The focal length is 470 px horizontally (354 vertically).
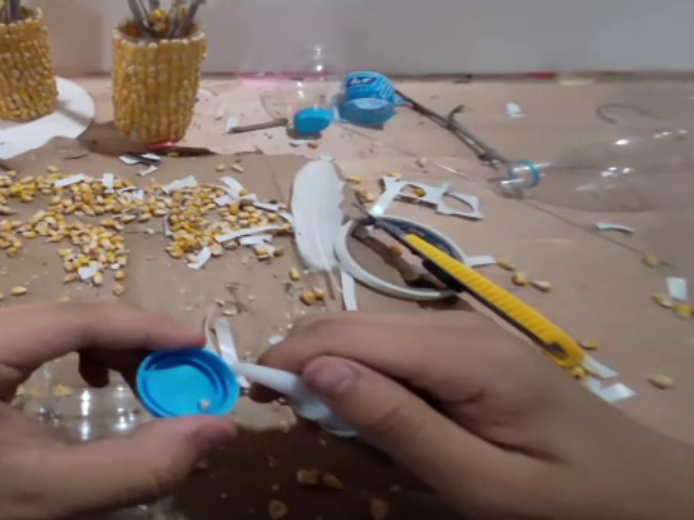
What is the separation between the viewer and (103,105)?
1.374 ft

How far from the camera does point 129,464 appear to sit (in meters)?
0.121

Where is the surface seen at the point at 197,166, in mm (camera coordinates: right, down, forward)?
(-116, -104, 388)

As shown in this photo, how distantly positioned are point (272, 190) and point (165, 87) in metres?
0.143

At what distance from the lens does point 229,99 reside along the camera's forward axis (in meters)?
0.482

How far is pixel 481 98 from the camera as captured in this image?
2.015 feet

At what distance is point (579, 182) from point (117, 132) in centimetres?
40.9

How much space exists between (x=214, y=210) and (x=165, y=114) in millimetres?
125

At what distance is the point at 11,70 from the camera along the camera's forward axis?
31.1 cm

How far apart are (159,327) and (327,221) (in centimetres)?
25.6

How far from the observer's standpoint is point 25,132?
1.160 feet

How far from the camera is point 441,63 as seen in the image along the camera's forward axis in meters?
0.619

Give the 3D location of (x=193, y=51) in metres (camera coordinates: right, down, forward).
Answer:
(-0.102, -0.209, 0.327)

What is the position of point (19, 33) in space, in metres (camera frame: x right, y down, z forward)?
(-0.241, -0.243, 0.290)

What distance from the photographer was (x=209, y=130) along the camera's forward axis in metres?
0.435

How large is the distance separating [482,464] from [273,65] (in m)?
0.525

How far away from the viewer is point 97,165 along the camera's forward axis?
34.9cm

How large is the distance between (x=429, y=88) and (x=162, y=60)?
362 millimetres
